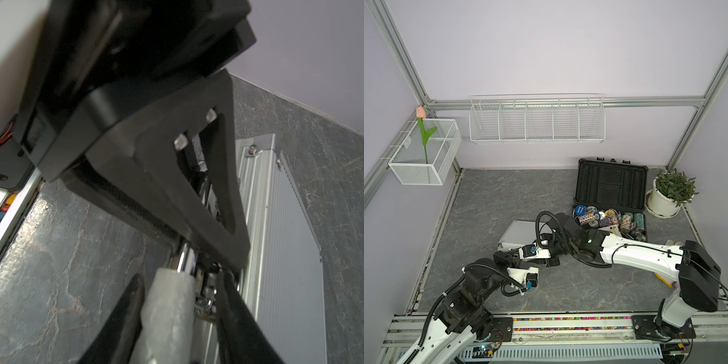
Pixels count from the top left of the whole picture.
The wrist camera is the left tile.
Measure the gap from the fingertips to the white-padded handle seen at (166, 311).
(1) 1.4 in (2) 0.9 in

(2)

